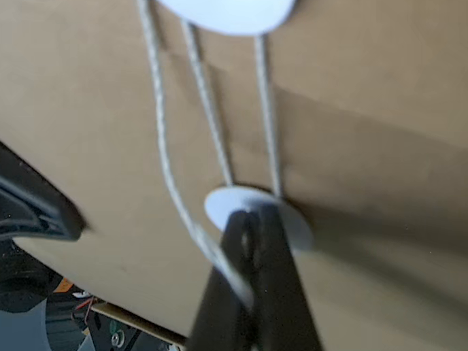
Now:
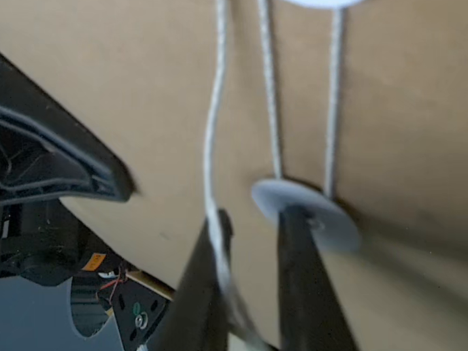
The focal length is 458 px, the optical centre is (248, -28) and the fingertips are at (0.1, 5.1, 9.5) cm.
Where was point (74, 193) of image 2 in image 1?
[24, 233]
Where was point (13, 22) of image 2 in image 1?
out of view
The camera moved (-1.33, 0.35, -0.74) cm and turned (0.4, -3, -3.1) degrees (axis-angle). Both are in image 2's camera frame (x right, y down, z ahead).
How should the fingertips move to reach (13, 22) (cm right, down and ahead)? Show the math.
In image 1: out of view, so can't triangulate
Depth by eye ≈ 12.8 cm
Right of the camera = (x - centre x) * depth / focal length = (13 - 248) * 12.8 / 458 = -6.6 cm
Down from the camera = (y - centre y) * depth / focal length = (22 - (-28)) * 12.8 / 458 = 1.4 cm
From the fingertips = (right, down, depth) - fingertips = (-6.6, 1.4, 12.8) - (0.1, 5.1, 9.5) = (-6.7, -3.7, 3.3) cm
Would closing now pinch that exact spot? no
